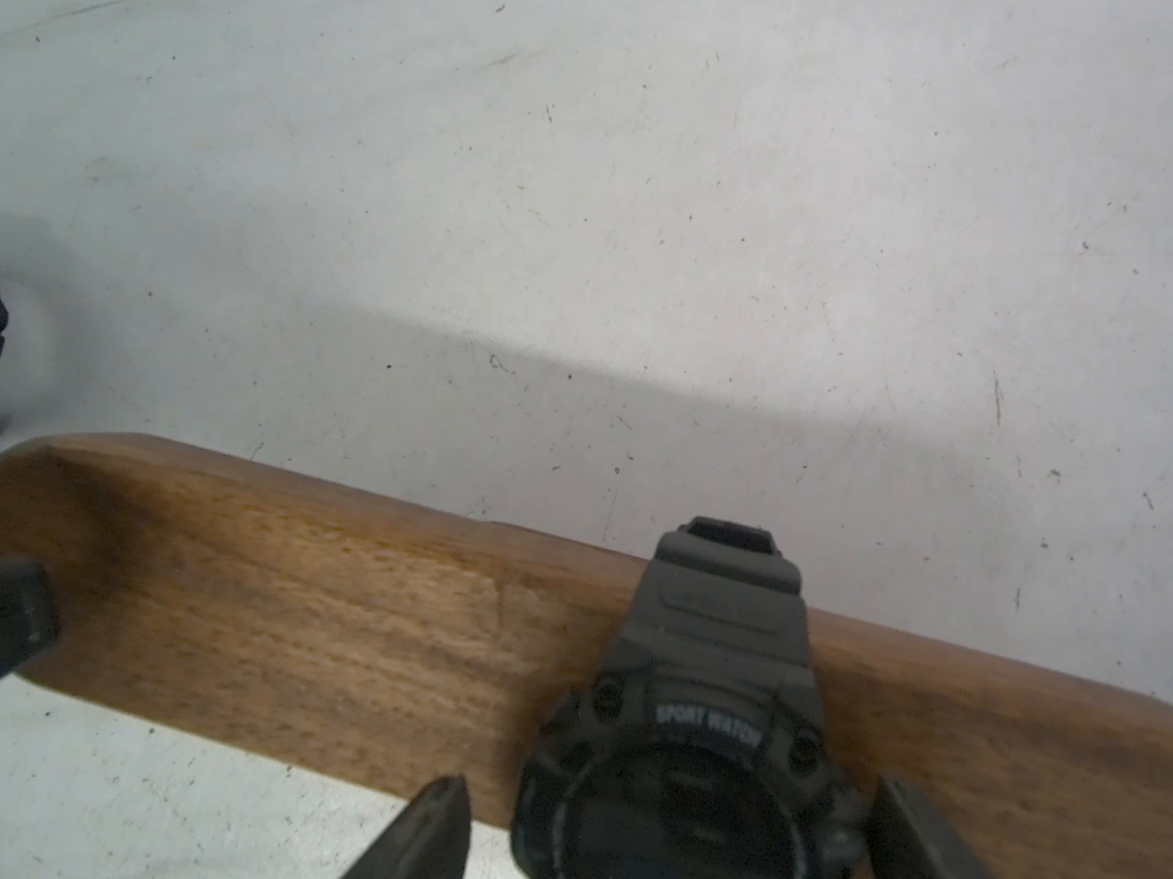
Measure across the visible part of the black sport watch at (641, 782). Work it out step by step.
Actual size ≈ 4.8 cm
Edge pixels: (515, 818), (823, 732)
Apparent size = √((823 - 515)² + (818 - 732)²) = 320 px
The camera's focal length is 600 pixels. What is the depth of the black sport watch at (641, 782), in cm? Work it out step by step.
Distance = focal length × actual size / apparent size = 600 × 4.8 / 320 = 9.0 cm
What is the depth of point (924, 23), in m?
0.213
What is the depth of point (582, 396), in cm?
19.8
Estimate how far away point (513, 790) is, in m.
0.108
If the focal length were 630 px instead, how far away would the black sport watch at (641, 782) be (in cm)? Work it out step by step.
Distance = focal length × actual size / apparent size = 630 × 4.8 / 320 = 9.4 cm
